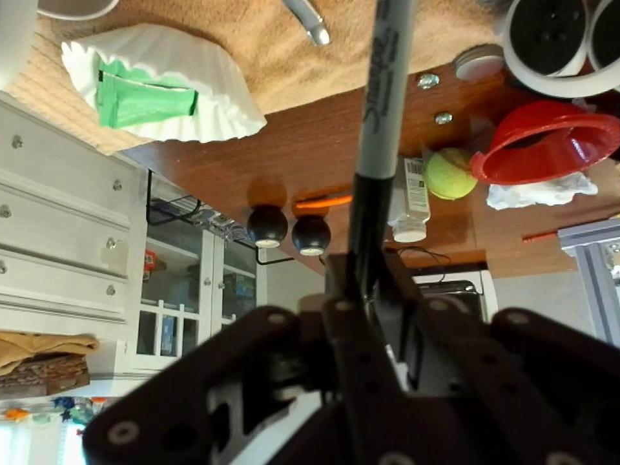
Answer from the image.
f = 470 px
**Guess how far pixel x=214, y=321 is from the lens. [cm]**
About 237.0 centimeters.

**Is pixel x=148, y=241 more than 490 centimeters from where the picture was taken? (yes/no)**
no

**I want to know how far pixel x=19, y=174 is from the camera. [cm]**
Roughly 154.0 centimeters from the viewpoint.

